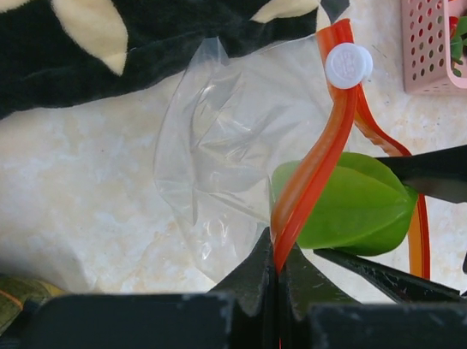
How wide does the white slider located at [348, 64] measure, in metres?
0.017 m, roughly.
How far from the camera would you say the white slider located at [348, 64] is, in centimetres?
Approximately 12.2 cm.
